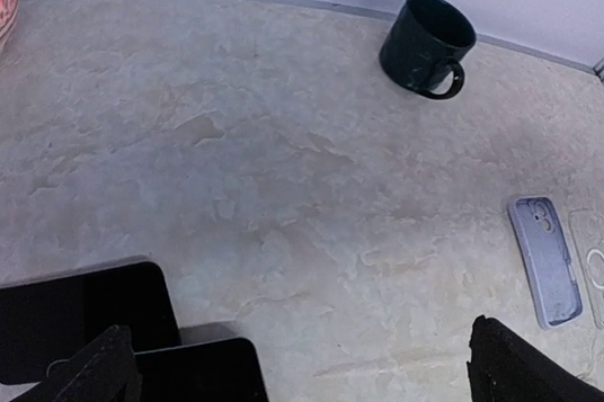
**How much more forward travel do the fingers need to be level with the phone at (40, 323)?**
~0.084 m

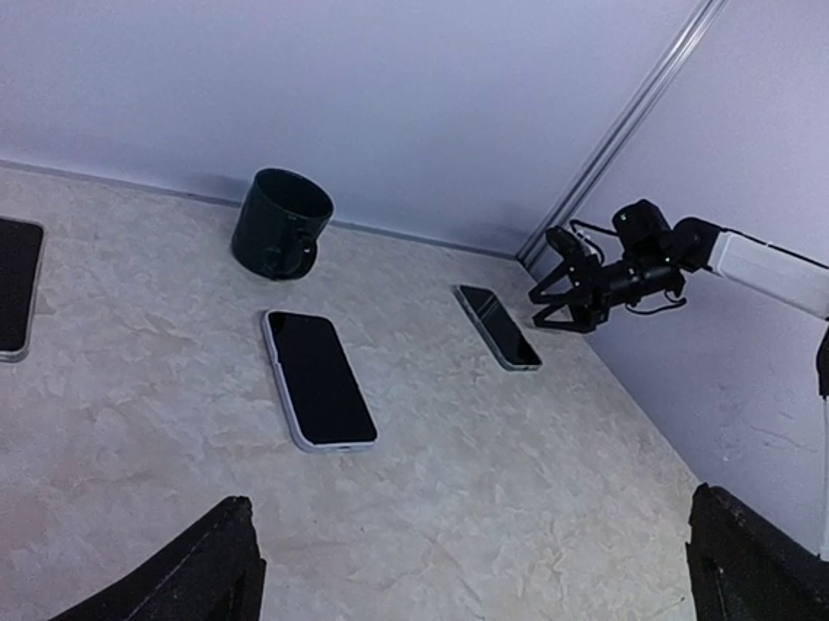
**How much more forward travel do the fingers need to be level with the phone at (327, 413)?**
~0.244 m

